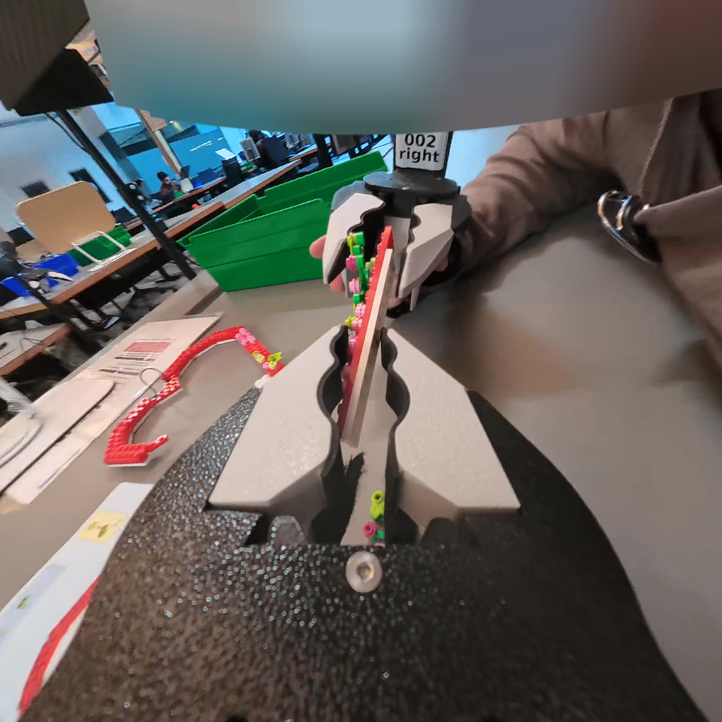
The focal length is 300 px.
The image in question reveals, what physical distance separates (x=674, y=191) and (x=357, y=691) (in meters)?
0.238

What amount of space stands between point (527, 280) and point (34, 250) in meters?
5.772

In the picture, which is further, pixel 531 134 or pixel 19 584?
pixel 531 134

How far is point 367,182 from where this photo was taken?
0.751ft

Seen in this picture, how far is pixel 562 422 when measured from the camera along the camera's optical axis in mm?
172

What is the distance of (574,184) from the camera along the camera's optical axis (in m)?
0.307

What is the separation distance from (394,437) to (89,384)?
523 millimetres

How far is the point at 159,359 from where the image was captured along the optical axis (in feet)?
1.374

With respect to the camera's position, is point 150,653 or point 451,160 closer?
point 150,653

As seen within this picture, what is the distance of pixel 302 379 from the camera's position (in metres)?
0.099

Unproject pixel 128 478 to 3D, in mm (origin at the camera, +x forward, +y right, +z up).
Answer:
(260, -199, -101)

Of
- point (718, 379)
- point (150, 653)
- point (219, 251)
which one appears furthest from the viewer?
point (219, 251)

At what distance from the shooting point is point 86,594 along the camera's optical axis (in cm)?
18.5

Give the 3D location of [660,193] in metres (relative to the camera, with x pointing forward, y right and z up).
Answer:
(0.157, 0.155, 0.087)

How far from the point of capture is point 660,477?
138mm

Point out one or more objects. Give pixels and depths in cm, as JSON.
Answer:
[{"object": "grey table", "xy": [566, 351], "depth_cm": 20.6}, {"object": "red lego strip", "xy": [369, 374], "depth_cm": 13.0}]

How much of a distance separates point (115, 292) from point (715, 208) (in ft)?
6.642

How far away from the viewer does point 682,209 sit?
0.133 meters
